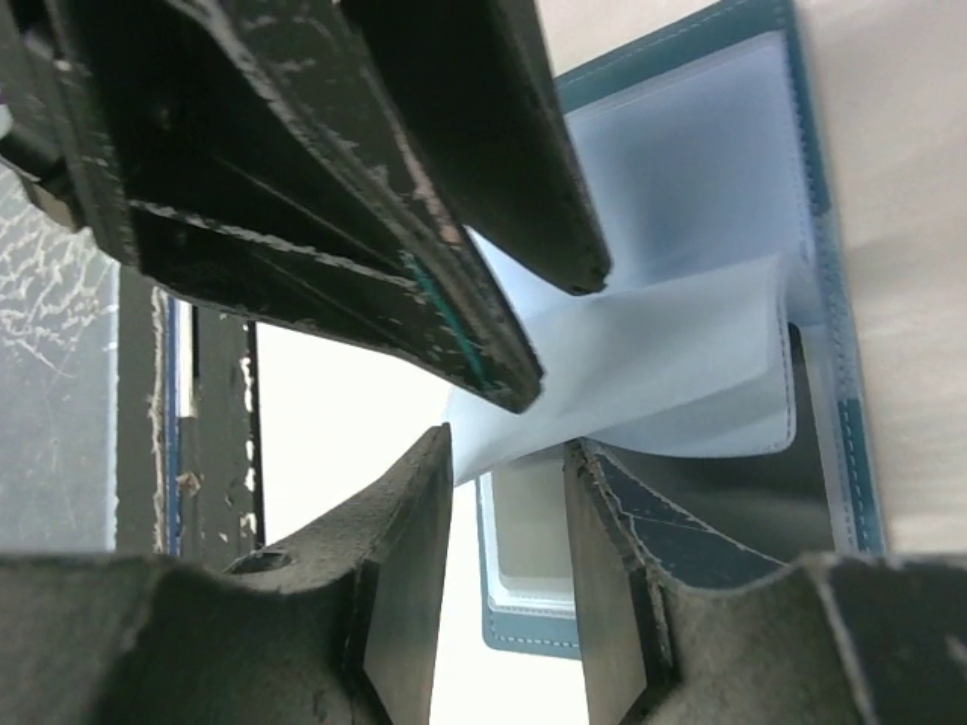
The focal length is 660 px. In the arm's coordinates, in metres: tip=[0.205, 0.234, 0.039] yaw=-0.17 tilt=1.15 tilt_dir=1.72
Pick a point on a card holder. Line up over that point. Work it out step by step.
Card holder: at (741, 453)
Where the gripper would land: (578, 443)
Gap right in the image ≈ 0.045 m
Gap up in the image ≈ -0.003 m
Image right, in the arm's axes = (cos(yaw), sin(yaw)) = (cos(-0.17), sin(-0.17)) = (0.986, -0.169)
Image up, in the arm's axes = (-sin(yaw), cos(yaw)) = (0.169, 0.986)
Move = gap right * image right + gap up * image up = 0.045 * (0.986, -0.169) + (-0.003) * (0.169, 0.986) = (0.044, -0.011) m
New position = tip + move = (0.205, 0.234) + (0.044, -0.011) = (0.249, 0.223) m
Distance to move = sqrt(0.044^2 + (-0.011)^2) = 0.045 m
Lined up before moving (within 0.02 m)? 0.045 >= 0.02, so no
